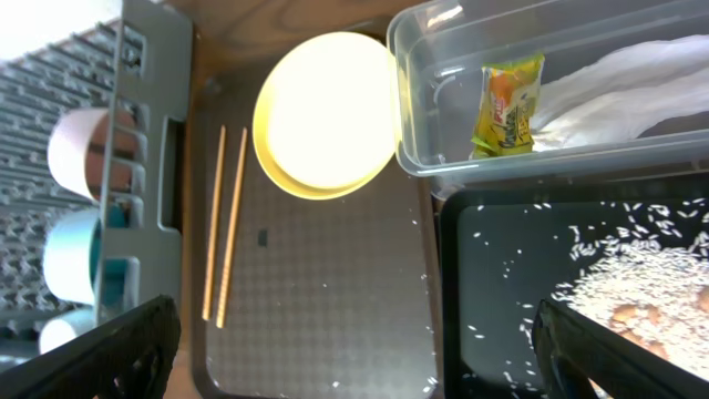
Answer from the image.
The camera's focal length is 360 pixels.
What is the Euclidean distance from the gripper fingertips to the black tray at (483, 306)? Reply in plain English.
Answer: I estimate 258 mm.
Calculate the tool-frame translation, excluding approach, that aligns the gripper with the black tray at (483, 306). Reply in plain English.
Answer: It's 116 mm right and 148 mm down in the gripper's frame.
